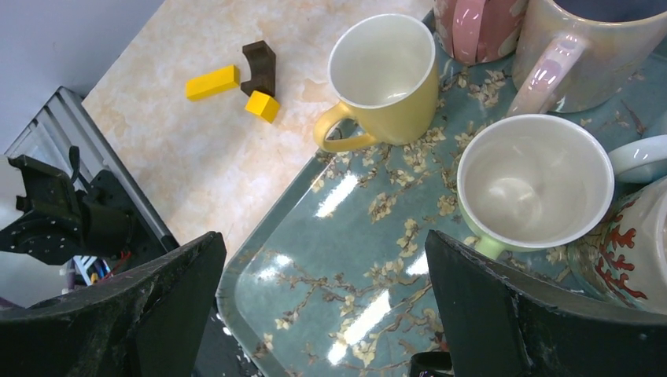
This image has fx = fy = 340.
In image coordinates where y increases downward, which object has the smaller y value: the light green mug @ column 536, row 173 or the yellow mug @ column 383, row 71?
The yellow mug.

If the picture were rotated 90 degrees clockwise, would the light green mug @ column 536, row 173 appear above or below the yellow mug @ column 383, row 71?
Below.

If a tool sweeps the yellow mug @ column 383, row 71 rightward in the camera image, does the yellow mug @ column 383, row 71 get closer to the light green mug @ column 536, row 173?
Yes.

